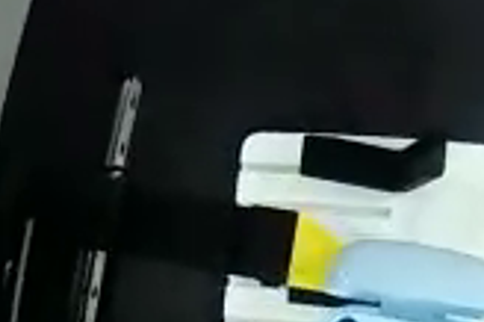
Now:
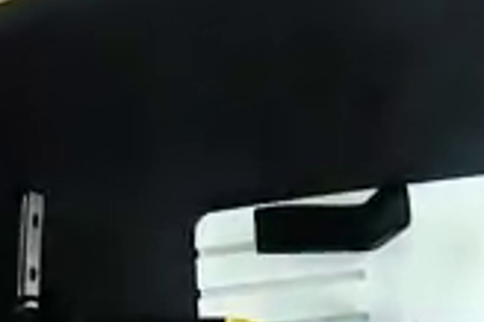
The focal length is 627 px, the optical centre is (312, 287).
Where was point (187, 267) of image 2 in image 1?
[230, 178]
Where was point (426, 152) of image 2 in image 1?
[463, 116]
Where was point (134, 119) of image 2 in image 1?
[198, 36]
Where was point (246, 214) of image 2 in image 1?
[293, 139]
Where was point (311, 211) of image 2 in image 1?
[353, 147]
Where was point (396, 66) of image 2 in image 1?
[450, 35]
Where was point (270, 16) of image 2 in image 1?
out of view
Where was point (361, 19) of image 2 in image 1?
out of view
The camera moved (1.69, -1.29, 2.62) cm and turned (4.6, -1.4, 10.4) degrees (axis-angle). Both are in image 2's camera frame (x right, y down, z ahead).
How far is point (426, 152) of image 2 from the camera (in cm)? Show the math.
Same point in image 1: (463, 116)
Lens distortion: too large to triangulate
Depth by eye ≈ 29.1 cm
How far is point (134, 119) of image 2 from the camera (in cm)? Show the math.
Same point in image 1: (198, 36)
Lens distortion: too large to triangulate
Depth by eye ≈ 32.5 cm
